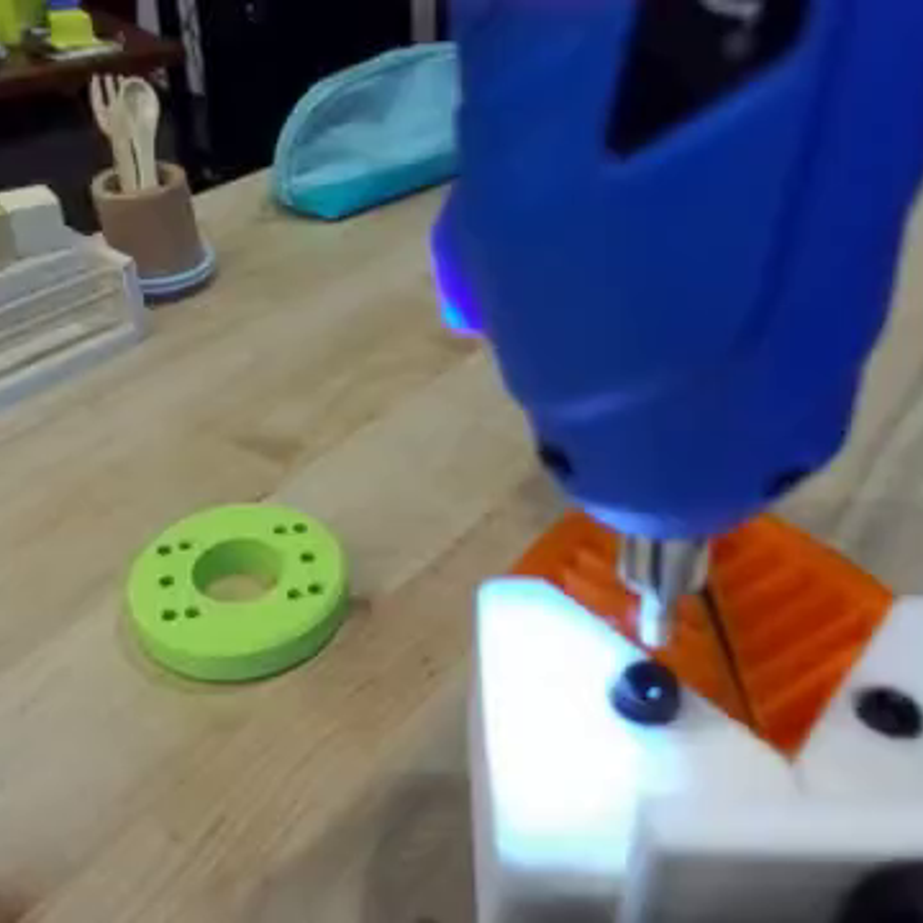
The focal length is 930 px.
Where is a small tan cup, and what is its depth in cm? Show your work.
Position in the image: (147, 219)
Edge pixels: (101, 230), (194, 210)
Span in the image = √((194 - 101)² + (230 - 210)²) = 95 px
Physical span ≈ 5.8 cm
Distance from the camera = focal length × physical span / span in the image = 930 × 5.8 / 95 = 56.8 cm
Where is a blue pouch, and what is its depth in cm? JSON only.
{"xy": [365, 144], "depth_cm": 70.8}
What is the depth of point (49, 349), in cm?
53.1
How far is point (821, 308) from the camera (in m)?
0.083
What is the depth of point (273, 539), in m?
0.398
